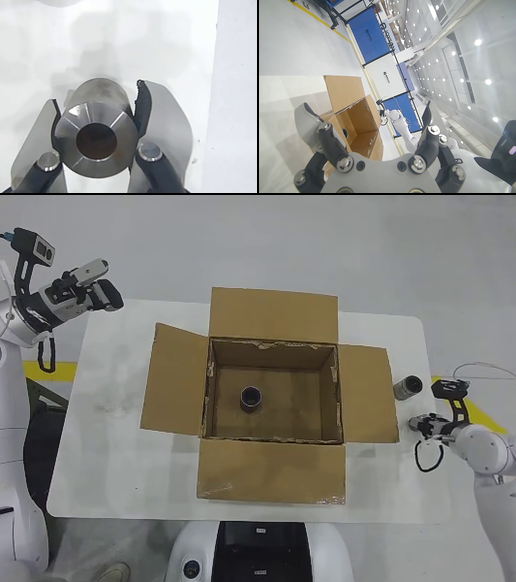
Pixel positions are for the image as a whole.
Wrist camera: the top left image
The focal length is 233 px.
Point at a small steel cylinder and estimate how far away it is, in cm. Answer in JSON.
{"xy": [97, 141], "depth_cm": 10.1}
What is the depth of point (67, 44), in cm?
14.2
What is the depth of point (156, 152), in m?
0.085
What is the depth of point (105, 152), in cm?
10.1
